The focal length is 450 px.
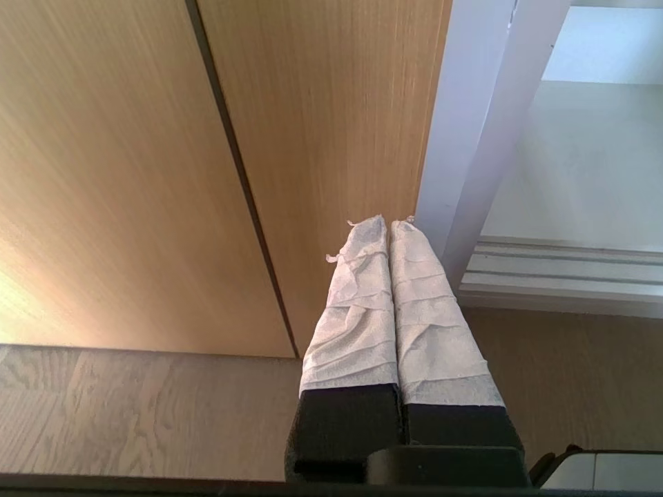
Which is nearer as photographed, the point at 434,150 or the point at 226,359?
the point at 434,150

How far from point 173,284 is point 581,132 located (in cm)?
90.9

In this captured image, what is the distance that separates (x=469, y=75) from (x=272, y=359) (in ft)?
1.878

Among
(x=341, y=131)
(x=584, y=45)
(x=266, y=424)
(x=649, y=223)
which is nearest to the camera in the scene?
(x=341, y=131)

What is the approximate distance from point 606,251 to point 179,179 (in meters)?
0.765

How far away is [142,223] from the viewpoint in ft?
1.542

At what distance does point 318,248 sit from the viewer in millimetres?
483

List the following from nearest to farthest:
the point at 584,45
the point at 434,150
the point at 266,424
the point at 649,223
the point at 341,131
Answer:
the point at 341,131
the point at 434,150
the point at 266,424
the point at 649,223
the point at 584,45

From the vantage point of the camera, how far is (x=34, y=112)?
356 mm

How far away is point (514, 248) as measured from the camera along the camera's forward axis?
0.827 metres

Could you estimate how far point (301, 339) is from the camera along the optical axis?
710mm

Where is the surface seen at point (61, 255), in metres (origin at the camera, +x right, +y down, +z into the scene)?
(-0.321, 0.008, 0.540)

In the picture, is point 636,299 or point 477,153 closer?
point 477,153

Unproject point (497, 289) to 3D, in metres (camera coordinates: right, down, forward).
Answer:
(0.298, 0.074, 0.798)

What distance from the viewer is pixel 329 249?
0.482 meters

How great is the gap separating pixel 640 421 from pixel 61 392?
975 mm

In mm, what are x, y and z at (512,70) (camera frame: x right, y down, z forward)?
(171, -168, 421)

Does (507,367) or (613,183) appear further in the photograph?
(613,183)

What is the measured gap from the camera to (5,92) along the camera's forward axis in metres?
0.341

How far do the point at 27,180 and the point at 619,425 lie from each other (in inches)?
34.65

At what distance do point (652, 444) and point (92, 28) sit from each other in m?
0.889

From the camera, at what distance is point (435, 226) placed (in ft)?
2.003

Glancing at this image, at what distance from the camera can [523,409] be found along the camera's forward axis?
0.733m
